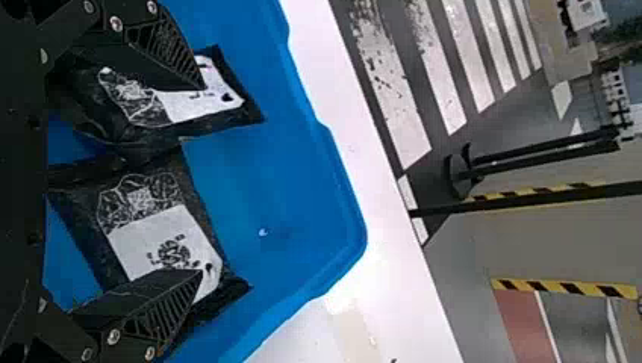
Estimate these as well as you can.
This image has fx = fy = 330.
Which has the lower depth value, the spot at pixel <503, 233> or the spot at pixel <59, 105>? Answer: spot at pixel <59, 105>
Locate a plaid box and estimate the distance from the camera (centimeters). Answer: not in this picture
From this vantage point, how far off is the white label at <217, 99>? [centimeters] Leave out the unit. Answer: 25.5
